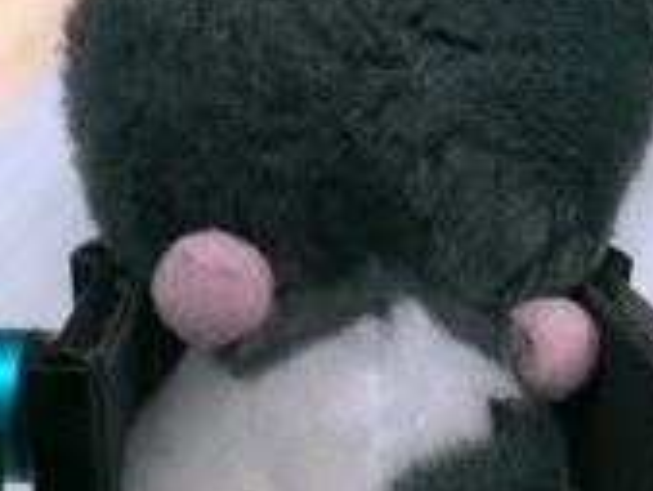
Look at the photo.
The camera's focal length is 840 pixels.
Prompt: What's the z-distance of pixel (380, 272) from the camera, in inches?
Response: Roughly 3.0 in

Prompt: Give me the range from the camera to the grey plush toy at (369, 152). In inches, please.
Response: Roughly 2.8 in

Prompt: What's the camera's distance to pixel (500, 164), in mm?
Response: Roughly 74 mm

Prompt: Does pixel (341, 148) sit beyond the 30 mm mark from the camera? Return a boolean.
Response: True

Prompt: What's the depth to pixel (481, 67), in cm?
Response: Roughly 7.2 cm

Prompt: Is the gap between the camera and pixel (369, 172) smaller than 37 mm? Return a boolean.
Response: False

